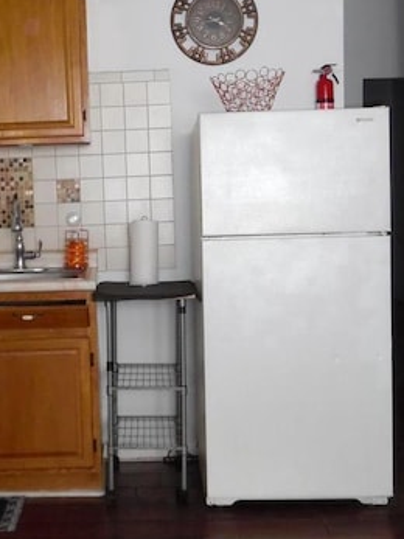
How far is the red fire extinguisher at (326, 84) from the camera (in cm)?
335.9
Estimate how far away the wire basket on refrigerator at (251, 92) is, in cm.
353.3
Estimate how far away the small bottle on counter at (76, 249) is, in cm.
373.2
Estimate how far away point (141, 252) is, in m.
3.549
